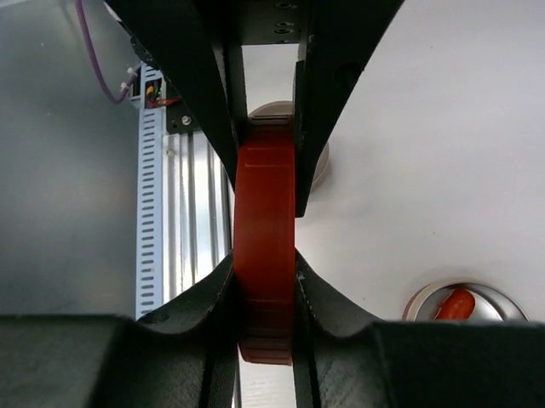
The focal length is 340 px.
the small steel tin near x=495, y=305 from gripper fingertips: 32.1 centimeters
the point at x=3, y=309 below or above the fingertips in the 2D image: below
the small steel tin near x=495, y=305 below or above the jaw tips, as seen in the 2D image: below
